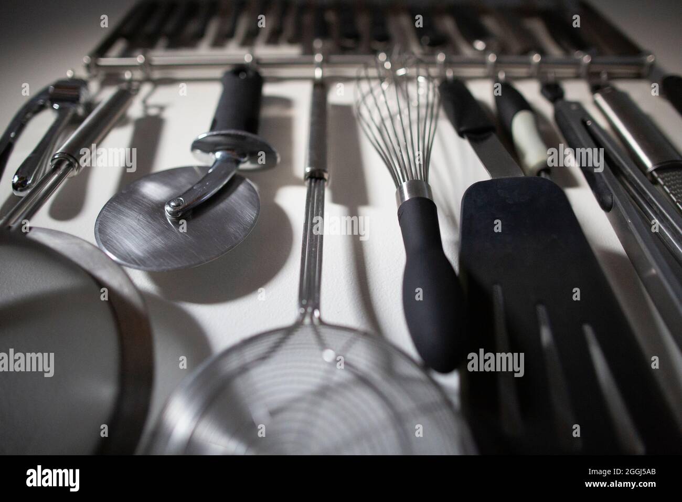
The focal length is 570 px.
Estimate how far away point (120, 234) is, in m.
0.369
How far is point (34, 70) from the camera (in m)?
0.557
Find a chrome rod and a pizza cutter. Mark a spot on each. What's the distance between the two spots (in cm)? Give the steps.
Chrome rod: at (350, 63), depth: about 55.6 cm
Pizza cutter: at (195, 192), depth: about 38.6 cm
Gap in the image plane: about 17.9 cm
Depth gap = 55.6 - 38.6 = 17.0 cm
Total distance = sqrt(gap in the image plane^2 + depth gap^2) = sqrt(17.9^2 + 17.0^2) = 24.7 cm
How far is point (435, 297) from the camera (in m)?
0.314
